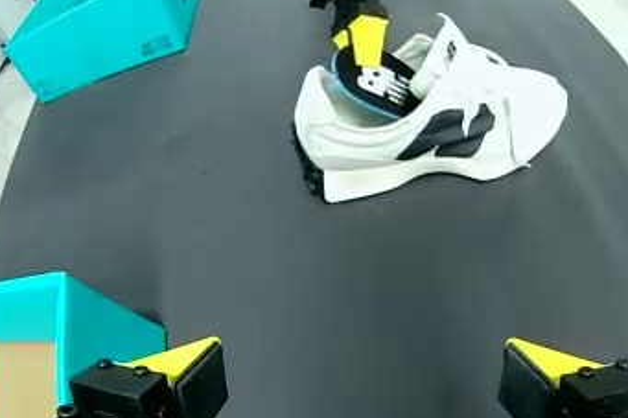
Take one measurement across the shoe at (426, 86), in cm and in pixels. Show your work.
True size ≈ 13.0 cm
Edges: (419, 35), (438, 172)
Size in pixels = √((438 - 419)² + (172 - 35)²) = 138 px
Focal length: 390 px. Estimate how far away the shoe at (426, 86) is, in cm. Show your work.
Distance = focal length × true size / size in pixels = 390 × 13.0 / 138 = 36.7 cm
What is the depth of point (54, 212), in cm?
37.6
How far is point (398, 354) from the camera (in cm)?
29.5
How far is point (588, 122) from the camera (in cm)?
41.4
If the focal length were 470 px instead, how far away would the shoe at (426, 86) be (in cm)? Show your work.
Distance = focal length × true size / size in pixels = 470 × 13.0 / 138 = 44.3 cm
